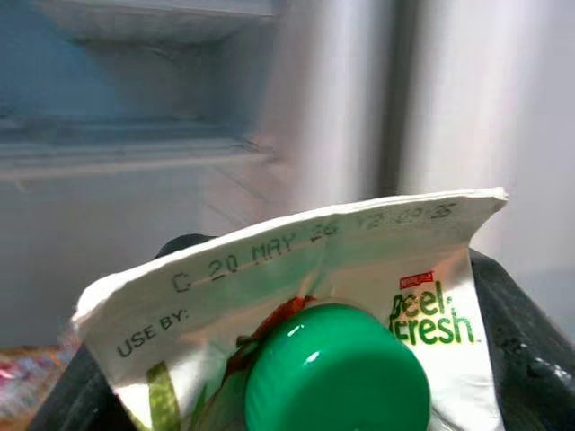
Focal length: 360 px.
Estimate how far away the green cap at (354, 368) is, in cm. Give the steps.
Physical size ≈ 2.9 cm
Edges: (252, 368), (422, 368)
Apparent size = 422 - 252 = 170 px
Distance from the camera = focal length * physical size / apparent size = 360 * 2.9 / 170 = 6.1 cm
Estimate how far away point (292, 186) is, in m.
0.302
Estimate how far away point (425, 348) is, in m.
0.069
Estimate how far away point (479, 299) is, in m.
0.069
